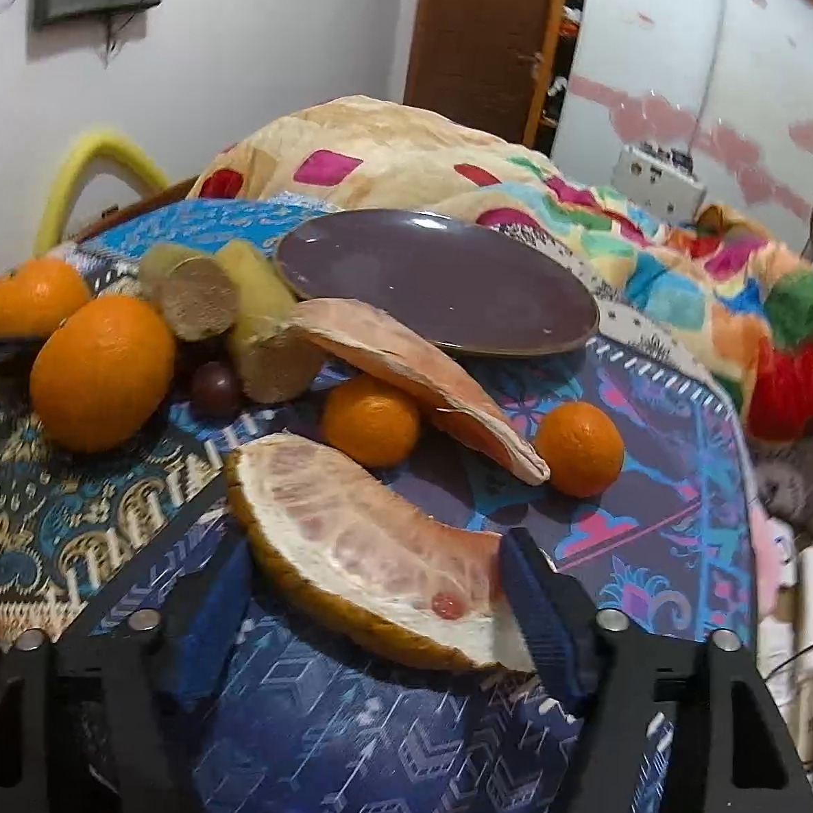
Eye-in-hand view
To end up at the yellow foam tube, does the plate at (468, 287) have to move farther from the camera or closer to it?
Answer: Farther.
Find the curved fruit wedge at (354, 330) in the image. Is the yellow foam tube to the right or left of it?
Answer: Left.
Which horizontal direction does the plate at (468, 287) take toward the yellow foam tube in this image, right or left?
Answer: Left.
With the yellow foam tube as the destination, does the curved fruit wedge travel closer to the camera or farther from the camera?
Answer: Farther.
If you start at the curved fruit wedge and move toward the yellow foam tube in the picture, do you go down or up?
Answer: Up.
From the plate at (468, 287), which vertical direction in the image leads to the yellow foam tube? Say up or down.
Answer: Up.
